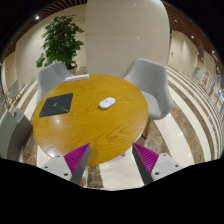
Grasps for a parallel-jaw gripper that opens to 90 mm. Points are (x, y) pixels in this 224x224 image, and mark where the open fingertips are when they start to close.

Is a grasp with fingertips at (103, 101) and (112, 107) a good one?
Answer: Yes

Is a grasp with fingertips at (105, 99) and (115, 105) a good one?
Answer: Yes

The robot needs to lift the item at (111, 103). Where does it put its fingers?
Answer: [[97, 103], [110, 110]]

